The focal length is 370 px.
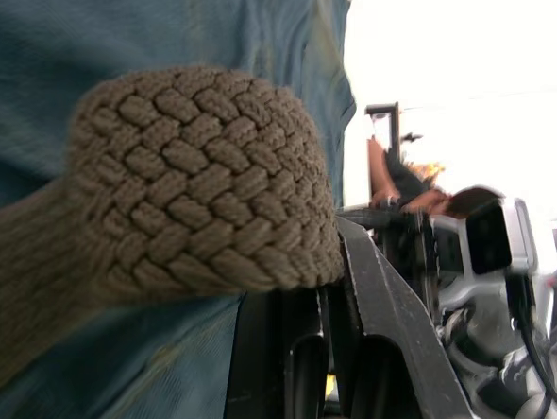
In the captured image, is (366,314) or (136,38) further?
(136,38)

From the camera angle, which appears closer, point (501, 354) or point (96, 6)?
point (96, 6)

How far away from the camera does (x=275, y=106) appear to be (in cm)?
6.8

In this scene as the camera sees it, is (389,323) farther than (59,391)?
No

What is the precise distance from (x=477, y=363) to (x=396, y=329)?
33.6 centimetres

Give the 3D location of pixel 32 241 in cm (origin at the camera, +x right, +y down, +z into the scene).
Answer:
(-4.8, 0.6, 7.3)

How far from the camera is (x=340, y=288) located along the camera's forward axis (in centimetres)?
6.8

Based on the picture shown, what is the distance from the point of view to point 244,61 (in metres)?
0.220

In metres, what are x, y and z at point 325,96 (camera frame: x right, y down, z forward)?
(0.049, -0.119, 0.396)

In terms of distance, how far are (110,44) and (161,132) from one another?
0.080 meters

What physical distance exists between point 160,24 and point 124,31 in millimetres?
26

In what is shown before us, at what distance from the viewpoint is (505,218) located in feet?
0.697

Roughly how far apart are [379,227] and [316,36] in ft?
0.712

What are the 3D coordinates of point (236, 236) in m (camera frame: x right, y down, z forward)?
(-0.006, 0.004, 0.058)

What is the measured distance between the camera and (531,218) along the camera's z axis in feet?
0.690

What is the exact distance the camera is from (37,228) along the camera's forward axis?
0.072 meters

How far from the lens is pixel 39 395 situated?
10.3 centimetres

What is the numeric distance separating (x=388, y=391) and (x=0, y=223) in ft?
0.264

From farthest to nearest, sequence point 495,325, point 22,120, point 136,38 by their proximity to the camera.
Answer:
1. point 495,325
2. point 136,38
3. point 22,120

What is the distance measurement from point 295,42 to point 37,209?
284 millimetres

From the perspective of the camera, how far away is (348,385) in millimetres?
65

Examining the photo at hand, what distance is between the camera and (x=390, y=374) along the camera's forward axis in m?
0.061

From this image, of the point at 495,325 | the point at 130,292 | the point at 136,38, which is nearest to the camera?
the point at 130,292
